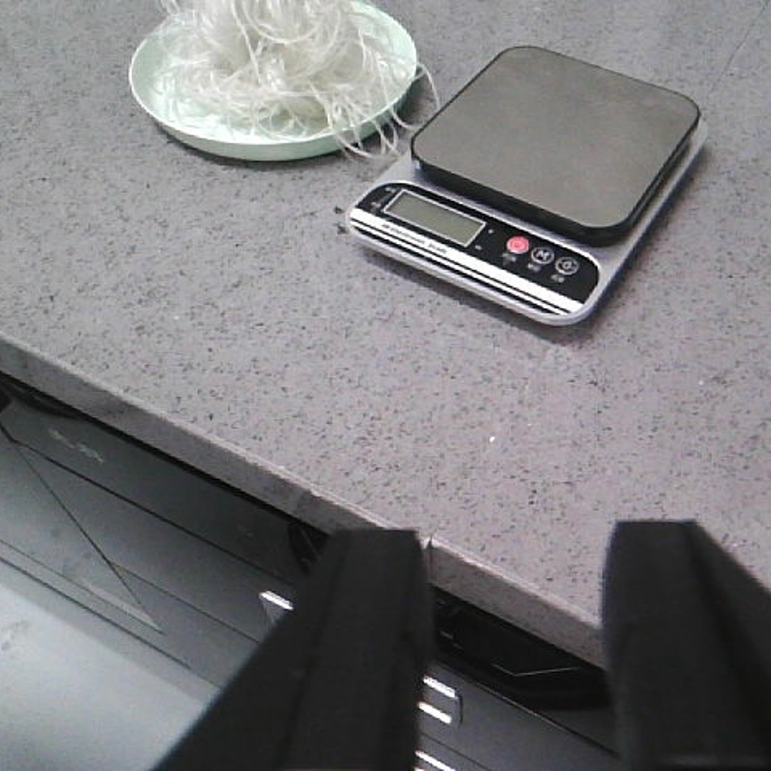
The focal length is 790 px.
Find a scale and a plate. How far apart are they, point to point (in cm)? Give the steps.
Scale: pixel (526, 193), depth ~ 42.6 cm
Plate: pixel (208, 132), depth ~ 48.6 cm
Gap across the image ~ 19.8 cm
Depth gap = 48.6 - 42.6 = 6.0 cm
Distance = sqrt(gap across the image**2 + depth gap**2) = sqrt(19.8**2 + 6.0**2) = 20.7 cm
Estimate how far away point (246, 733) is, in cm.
8.4
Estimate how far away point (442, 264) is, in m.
0.412
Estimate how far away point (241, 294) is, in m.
0.419
